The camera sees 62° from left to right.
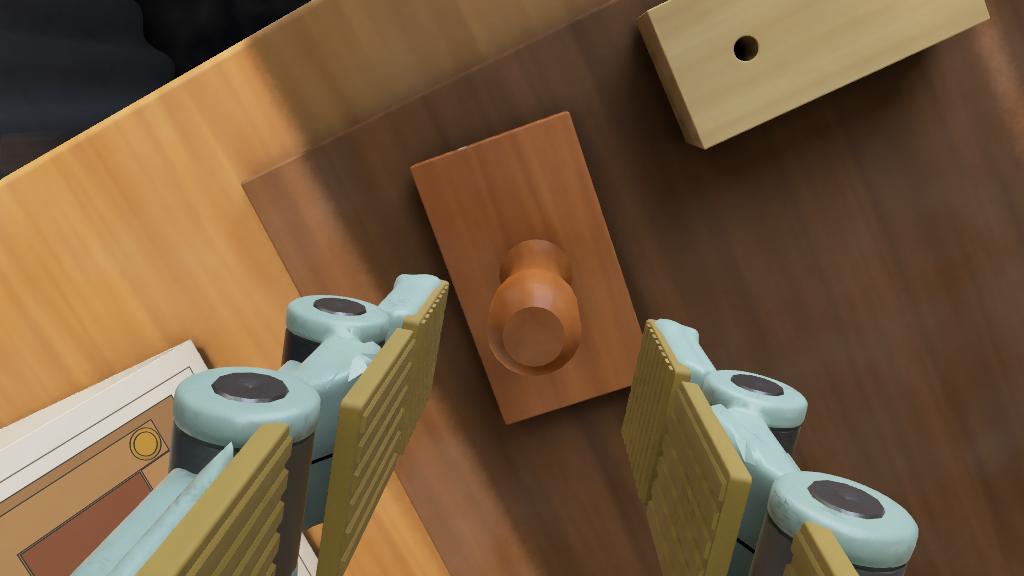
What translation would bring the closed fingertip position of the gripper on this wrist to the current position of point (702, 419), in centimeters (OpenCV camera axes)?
(2.9, 0.0, -4.7)

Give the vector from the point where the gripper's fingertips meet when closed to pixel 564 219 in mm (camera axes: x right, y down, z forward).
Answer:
(14, -49, 118)

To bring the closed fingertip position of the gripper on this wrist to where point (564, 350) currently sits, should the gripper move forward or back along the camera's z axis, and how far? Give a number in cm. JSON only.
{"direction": "forward", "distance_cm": 4.6}

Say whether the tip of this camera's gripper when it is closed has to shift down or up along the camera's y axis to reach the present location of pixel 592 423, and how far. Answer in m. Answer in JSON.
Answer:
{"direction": "down", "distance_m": 0.032}

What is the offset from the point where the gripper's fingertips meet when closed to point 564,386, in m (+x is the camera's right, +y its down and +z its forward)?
(0.015, 0.015, 0.133)

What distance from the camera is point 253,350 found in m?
0.36

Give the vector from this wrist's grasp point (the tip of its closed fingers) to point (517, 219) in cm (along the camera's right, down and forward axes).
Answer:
(-0.3, -4.9, 11.9)

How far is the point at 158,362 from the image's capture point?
1.113 feet

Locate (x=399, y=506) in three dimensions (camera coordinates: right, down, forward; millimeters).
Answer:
(-50, 96, 373)

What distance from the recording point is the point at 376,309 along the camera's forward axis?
0.584 ft

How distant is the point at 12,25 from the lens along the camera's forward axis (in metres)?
0.81

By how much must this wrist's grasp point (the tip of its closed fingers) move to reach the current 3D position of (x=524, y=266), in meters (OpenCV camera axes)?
(-0.001, -0.031, 0.095)

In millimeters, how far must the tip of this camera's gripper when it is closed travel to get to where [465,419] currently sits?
158

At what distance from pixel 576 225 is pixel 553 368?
0.276 feet

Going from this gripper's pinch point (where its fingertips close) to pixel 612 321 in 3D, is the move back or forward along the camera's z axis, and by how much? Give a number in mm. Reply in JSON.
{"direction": "forward", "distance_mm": 127}

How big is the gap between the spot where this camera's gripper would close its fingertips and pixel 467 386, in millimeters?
152

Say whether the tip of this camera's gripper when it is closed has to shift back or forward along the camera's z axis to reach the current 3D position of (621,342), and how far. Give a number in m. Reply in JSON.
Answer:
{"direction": "forward", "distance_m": 0.128}

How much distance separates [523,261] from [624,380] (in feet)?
0.22

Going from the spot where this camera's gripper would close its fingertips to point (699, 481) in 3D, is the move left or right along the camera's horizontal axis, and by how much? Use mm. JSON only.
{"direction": "right", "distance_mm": 26}
